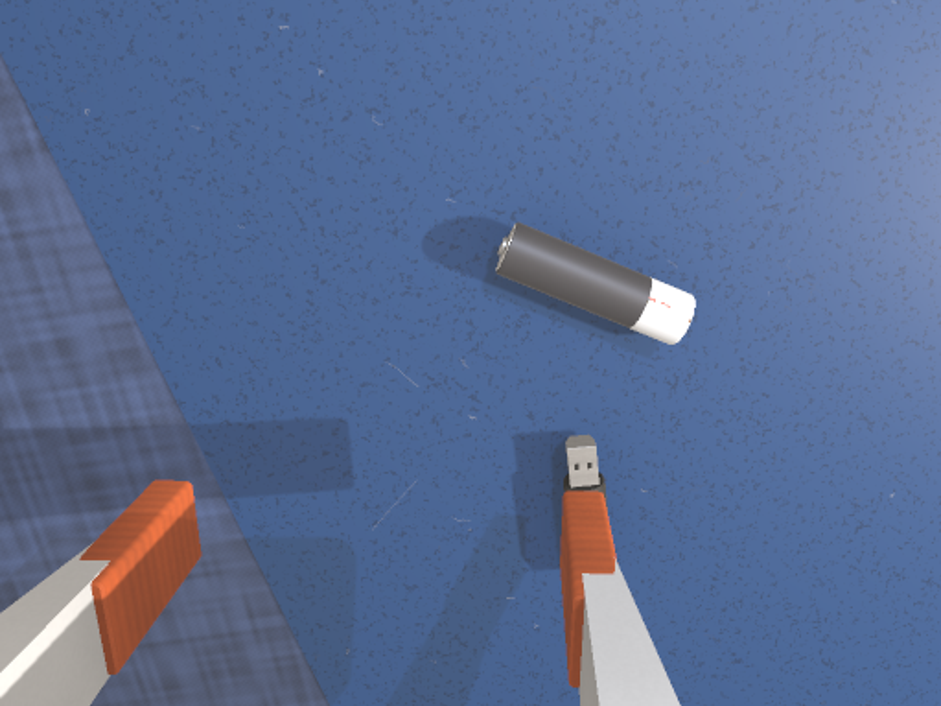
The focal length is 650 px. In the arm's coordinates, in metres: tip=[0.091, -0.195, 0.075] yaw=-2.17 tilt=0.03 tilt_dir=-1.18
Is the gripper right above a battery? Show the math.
Battery: at (595, 284)
Spot straight below the gripper: (406, 440)
Offset right in the picture: about 0.050 m
Offset up in the picture: about 0.051 m
Picture right, in the arm's axes = (cos(yaw), sin(yaw)) = (cos(-2.17), sin(-2.17)) = (-0.564, -0.826)
Picture up, in the arm's axes = (-sin(yaw), cos(yaw)) = (0.826, -0.564)
Move = offset right * picture right + offset up * picture up = 0.050 * (-0.564, -0.826) + 0.051 * (0.826, -0.564) = (0.014, -0.070) m
Goal = tip + move = (0.091, -0.195) + (0.014, -0.070) = (0.105, -0.265) m
Length of the move = sqrt(0.014^2 + (-0.070)^2) = 0.071 m
Lined up (within 0.02 m)? 0.071 >= 0.02, so no
